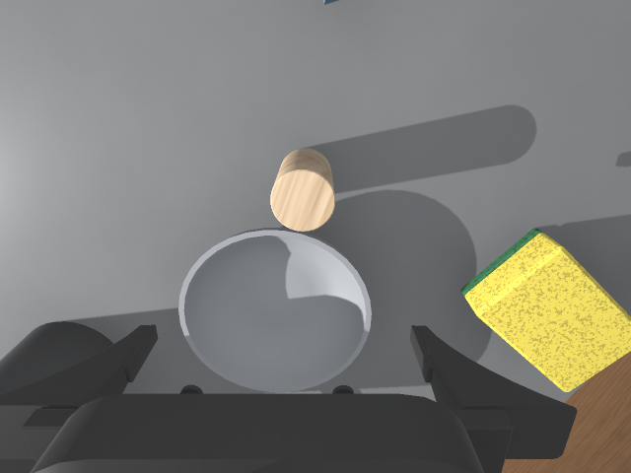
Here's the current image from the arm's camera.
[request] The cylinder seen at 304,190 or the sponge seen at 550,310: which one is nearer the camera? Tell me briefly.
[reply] The cylinder, by the look of it.
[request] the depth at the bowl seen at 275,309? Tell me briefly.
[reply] Looks like 24.7 cm.
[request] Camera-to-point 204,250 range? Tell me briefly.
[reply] Around 23.5 cm.
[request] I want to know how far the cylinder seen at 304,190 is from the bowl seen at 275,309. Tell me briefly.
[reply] Looks like 10.3 cm.
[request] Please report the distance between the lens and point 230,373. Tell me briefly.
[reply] Estimated at 23.5 cm.
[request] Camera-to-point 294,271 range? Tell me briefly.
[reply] 23.6 cm.
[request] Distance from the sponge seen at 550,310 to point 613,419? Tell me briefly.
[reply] ~122.0 cm
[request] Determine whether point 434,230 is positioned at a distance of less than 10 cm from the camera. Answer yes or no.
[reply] no
